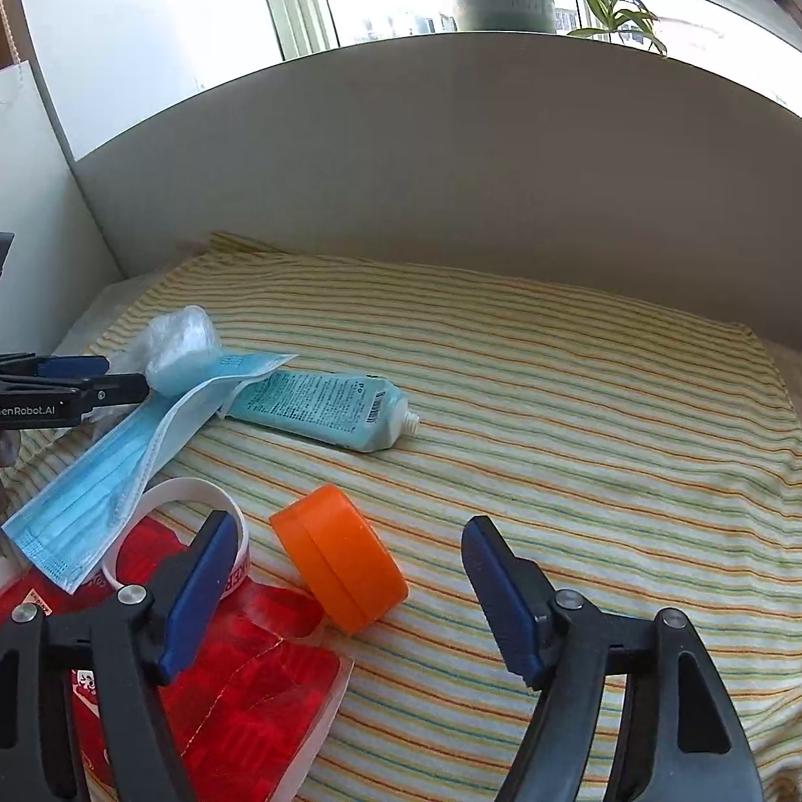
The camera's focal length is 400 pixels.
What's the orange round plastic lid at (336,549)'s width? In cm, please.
2.3 centimeters.
